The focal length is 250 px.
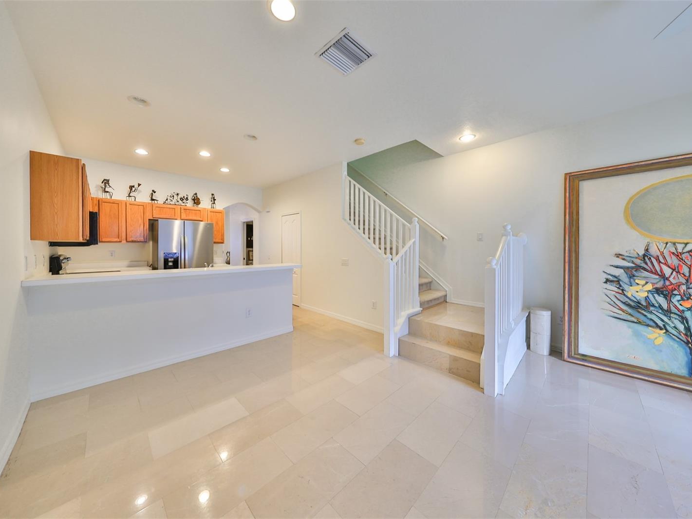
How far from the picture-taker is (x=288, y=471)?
148cm

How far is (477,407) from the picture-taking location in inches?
85.5

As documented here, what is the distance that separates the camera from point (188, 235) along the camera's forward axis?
456 cm

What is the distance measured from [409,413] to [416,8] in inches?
112

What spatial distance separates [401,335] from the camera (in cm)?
325

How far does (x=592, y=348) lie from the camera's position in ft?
9.86

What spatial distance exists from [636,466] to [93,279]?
417 centimetres

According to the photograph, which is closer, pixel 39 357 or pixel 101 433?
pixel 101 433

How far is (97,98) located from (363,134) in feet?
9.39

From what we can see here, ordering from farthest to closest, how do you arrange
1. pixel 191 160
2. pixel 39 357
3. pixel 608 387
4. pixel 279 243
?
pixel 279 243, pixel 191 160, pixel 608 387, pixel 39 357

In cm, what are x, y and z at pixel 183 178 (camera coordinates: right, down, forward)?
(-332, -165, 492)

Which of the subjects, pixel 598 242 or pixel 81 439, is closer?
pixel 81 439

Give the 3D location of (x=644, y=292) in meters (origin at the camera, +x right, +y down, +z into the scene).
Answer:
(3.03, 0.34, 2.79)

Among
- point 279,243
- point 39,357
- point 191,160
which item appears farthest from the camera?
point 279,243

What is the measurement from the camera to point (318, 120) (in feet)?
9.63

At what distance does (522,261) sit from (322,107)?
3.18 metres

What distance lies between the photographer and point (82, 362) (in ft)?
7.34

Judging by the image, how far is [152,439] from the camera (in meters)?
1.65

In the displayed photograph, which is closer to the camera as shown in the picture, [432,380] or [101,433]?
[101,433]

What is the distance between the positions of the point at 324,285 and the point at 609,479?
392 cm

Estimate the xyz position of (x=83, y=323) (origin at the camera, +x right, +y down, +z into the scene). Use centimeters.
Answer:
(-251, 60, 224)

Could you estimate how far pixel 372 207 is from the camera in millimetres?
4259

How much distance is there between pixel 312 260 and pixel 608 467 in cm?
430
